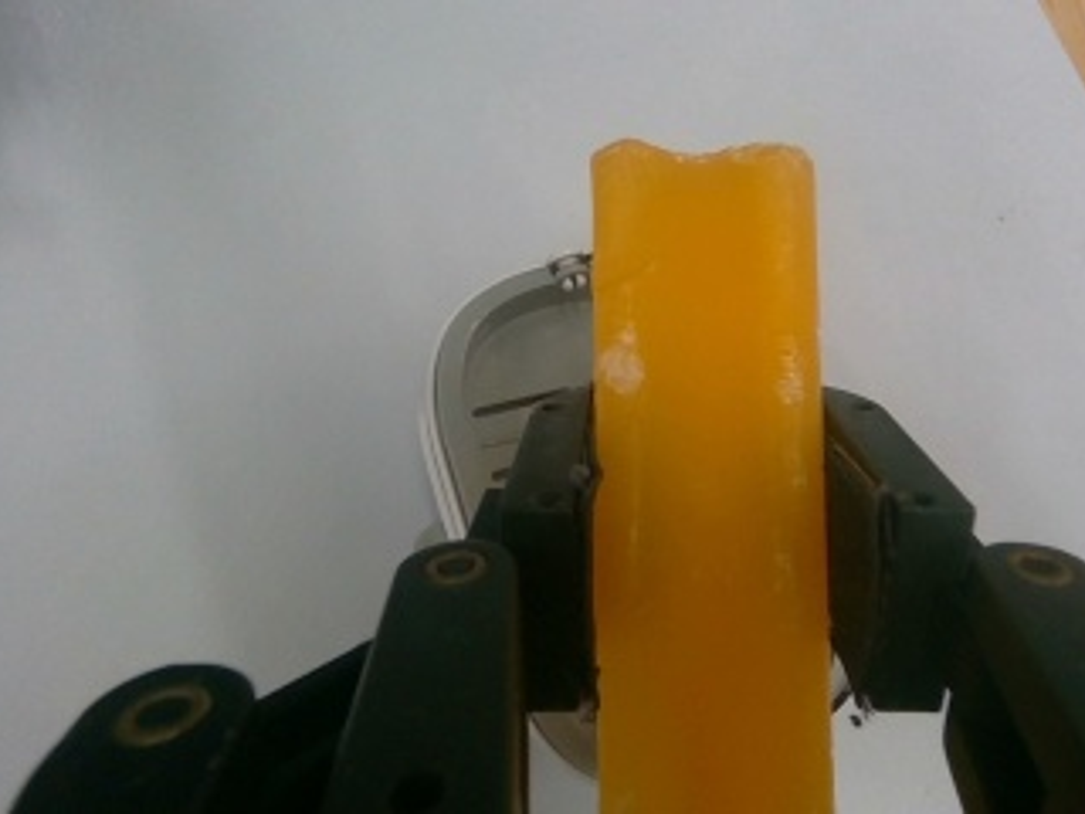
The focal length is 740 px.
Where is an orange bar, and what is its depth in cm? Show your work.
Location: (706, 524)
Edge pixels: (602, 480), (822, 475)
Apparent size = sqrt((822 - 602)^2 + (480 - 475)^2) = 220 px
True size ≈ 2.7 cm
Depth = focal length * true size / apparent size = 740 * 2.7 / 220 = 9.1 cm
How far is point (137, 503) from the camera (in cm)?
21.1
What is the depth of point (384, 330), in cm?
22.5
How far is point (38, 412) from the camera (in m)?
0.215
